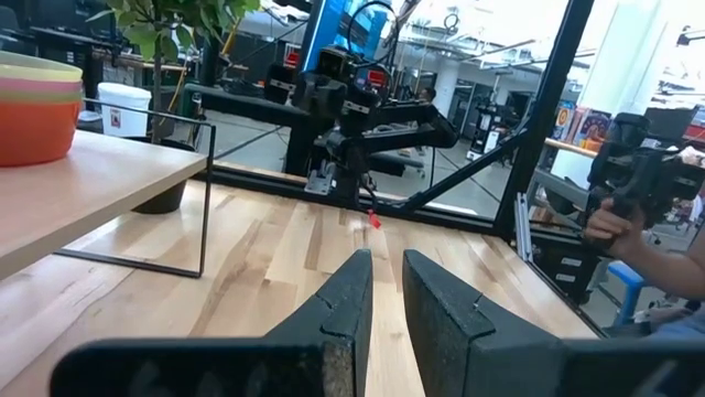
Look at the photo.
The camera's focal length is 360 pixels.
The z-distance from the camera to the coloured posters near (574, 116) is 314.5 cm.
Between pixel (342, 212) and pixel (206, 317), the lens is nearest to pixel (206, 317).
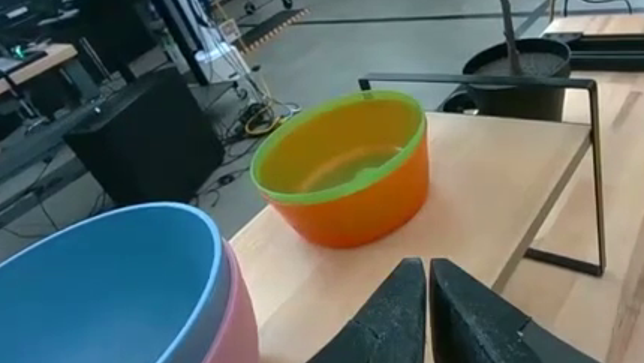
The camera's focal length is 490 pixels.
The z-distance from the camera to the green bowl near (334, 146) is 37.0 cm.
Between the pink bowl near (241, 332) and pixel (62, 126), the lens is nearest to the pink bowl near (241, 332).
